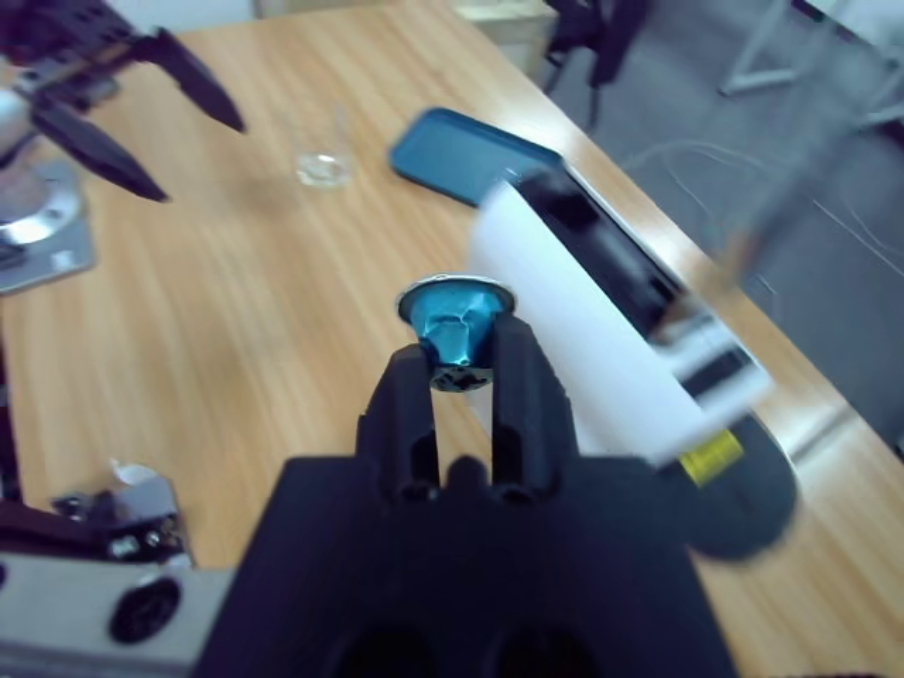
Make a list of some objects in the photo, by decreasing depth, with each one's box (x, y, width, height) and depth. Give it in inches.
1. blue tray: [390, 107, 174, 99]; 24.3 in
2. clear glass cup: [288, 97, 64, 91]; 23.8 in
3. white coffee machine: [468, 168, 303, 298]; 9.7 in

